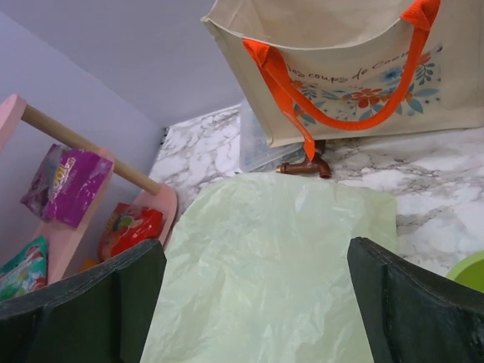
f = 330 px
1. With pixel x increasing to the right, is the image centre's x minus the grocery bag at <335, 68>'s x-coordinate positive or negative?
negative
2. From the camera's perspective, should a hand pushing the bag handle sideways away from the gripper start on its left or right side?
left
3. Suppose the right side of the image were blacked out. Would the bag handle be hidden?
yes
